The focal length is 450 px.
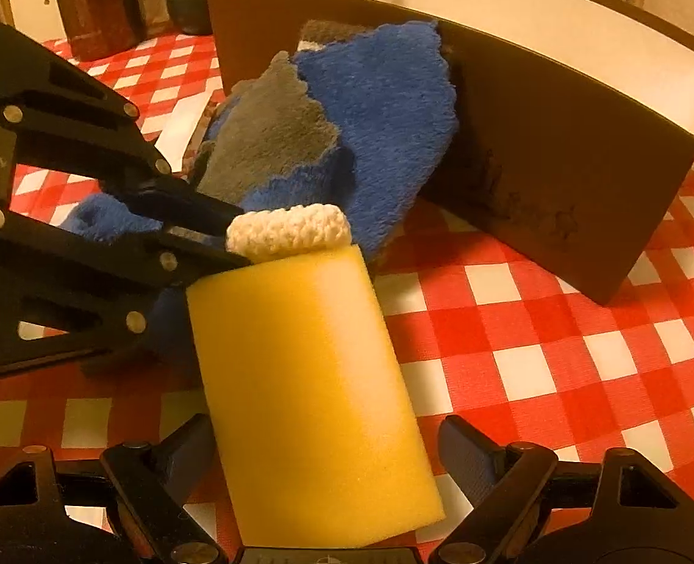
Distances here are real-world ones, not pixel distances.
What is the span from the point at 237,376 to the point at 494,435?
11.8 cm

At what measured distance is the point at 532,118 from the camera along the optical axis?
0.195 meters

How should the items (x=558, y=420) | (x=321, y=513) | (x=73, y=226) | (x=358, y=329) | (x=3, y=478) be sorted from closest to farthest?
(x=3, y=478), (x=321, y=513), (x=358, y=329), (x=558, y=420), (x=73, y=226)

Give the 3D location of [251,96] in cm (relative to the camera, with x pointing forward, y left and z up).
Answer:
(22.3, 4.9, 9.8)

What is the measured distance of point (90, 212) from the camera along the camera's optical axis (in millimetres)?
229

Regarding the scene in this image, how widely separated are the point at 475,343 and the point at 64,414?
0.693 feet

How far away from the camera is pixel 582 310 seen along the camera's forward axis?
23.0 cm

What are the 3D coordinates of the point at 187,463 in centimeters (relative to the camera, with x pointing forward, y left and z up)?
(10.4, 4.0, -4.6)

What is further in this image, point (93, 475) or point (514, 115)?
point (514, 115)

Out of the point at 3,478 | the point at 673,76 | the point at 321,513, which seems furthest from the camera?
the point at 673,76

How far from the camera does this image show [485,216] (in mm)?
258

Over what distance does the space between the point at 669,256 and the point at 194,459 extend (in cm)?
30.9

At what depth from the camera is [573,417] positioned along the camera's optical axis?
19.1 centimetres

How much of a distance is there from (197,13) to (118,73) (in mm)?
120

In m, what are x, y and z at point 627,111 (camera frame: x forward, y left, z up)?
(0.158, -0.119, 0.074)

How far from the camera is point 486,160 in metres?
0.232

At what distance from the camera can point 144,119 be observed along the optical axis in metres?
0.363

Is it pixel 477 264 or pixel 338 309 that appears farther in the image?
pixel 477 264

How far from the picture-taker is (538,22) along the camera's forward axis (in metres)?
0.358

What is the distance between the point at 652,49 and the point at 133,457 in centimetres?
44.6

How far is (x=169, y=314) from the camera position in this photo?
0.186m

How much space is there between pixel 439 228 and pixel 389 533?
184 millimetres
